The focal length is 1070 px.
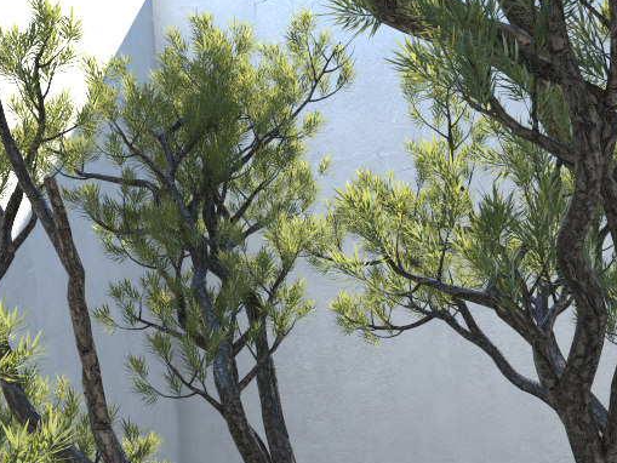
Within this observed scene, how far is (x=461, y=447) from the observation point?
164 inches

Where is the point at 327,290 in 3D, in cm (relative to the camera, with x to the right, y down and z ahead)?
(8, 24, 432)

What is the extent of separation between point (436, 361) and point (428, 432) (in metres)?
0.28

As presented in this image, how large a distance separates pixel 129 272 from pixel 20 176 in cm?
255

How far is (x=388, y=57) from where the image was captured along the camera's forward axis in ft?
14.4

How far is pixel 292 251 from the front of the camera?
183cm

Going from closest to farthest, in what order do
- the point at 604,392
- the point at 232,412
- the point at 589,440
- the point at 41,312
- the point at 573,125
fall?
1. the point at 573,125
2. the point at 589,440
3. the point at 232,412
4. the point at 41,312
5. the point at 604,392

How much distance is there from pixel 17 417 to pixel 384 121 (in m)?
3.12

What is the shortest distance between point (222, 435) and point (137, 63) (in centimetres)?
148

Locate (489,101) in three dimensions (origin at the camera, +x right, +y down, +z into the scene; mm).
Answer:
(133, -95, 797)

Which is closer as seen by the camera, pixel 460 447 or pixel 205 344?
pixel 205 344

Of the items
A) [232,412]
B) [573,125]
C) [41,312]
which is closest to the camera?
[573,125]

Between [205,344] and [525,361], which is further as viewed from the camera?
[525,361]

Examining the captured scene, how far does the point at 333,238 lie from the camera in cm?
229

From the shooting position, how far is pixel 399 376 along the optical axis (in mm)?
4231

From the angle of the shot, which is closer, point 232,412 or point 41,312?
point 232,412

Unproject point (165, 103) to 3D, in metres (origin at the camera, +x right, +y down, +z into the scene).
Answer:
(-0.24, -0.21, 1.92)

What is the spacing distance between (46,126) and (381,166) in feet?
9.59

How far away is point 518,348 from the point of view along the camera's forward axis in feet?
13.7

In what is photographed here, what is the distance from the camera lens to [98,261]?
3661mm

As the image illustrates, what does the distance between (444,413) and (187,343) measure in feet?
8.78

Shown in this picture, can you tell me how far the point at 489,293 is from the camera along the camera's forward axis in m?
1.02

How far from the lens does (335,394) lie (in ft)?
14.0
